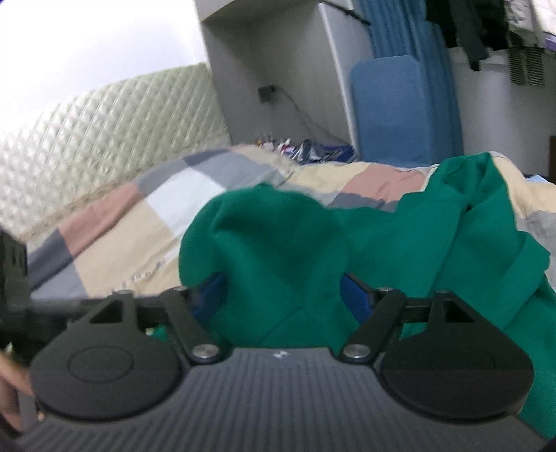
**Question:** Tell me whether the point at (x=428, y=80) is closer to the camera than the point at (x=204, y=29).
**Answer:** No.

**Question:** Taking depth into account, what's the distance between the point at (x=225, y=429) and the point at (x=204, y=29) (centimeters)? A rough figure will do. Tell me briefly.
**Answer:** Just about 144 cm.

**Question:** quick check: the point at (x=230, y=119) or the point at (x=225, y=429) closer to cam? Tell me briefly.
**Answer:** The point at (x=225, y=429) is closer to the camera.

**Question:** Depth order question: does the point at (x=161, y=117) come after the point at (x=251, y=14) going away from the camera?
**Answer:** No.

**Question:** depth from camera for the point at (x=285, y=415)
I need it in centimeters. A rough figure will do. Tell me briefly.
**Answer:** About 4 cm.

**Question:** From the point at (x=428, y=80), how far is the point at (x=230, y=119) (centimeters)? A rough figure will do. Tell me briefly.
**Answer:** Best guess: 144 cm.

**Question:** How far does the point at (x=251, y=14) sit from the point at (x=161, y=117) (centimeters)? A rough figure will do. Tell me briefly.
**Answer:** The distance is about 78 cm.

